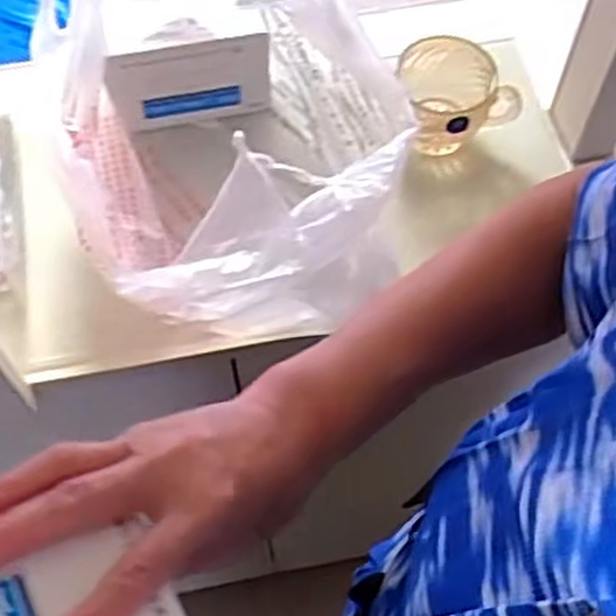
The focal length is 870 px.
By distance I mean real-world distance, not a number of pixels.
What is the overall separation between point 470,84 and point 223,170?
0.698ft

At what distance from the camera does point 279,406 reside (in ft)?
1.377

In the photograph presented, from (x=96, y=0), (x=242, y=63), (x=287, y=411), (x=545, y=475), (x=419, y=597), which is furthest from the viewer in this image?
(x=242, y=63)

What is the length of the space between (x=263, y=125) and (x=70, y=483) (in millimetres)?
451

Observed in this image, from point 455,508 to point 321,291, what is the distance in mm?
265

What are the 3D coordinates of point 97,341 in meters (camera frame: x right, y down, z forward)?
(-0.156, 0.025, 0.645)

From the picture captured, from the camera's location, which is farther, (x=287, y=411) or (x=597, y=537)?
(x=287, y=411)

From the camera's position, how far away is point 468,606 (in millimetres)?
314

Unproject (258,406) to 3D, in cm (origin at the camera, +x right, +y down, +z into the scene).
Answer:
(-2.4, 4.8, 42.2)

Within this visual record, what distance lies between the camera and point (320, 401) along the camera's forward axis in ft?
1.382

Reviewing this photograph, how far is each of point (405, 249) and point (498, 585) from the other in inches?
15.29

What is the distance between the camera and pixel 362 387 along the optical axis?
16.99 inches

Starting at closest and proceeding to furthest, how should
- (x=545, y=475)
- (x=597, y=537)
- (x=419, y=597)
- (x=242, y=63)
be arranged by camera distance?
(x=597, y=537) → (x=545, y=475) → (x=419, y=597) → (x=242, y=63)

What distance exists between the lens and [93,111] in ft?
2.082

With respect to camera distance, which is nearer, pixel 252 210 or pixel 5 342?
pixel 252 210

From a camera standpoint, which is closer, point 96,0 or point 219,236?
point 219,236

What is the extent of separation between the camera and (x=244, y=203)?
548mm

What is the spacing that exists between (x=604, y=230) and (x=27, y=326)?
0.415 meters

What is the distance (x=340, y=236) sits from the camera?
547 millimetres

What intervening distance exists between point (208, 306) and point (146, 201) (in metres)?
0.131

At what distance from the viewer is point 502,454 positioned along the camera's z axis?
13.57 inches

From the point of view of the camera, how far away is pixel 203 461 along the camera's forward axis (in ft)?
1.193

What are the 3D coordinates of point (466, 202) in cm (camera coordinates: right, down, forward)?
(12.8, -8.5, 70.9)
